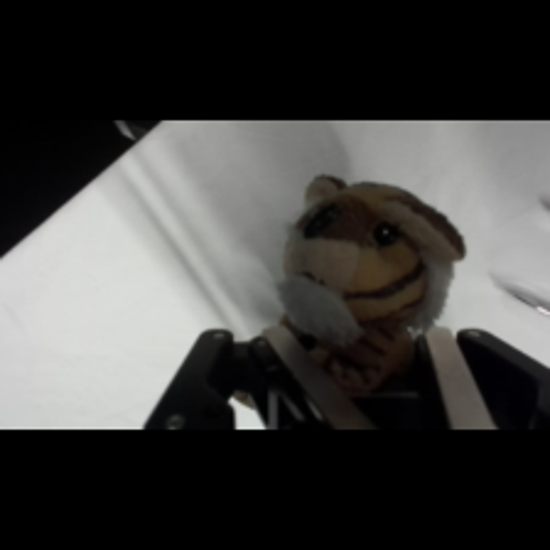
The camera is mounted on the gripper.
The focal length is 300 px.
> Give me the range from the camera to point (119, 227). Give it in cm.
In this image, the depth of point (119, 227) is roughly 21.6 centimetres.
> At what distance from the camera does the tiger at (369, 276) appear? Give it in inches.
The distance from the camera to the tiger at (369, 276) is 4.0 inches.
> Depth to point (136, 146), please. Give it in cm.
Point (136, 146) sits 19.7 centimetres from the camera.
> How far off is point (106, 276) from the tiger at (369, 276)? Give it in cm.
distance from the tiger at (369, 276) to point (106, 276) is roughly 20.7 centimetres
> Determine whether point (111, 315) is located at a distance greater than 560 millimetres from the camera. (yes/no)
No
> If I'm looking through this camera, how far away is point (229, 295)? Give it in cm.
The depth of point (229, 295) is 22.0 centimetres.
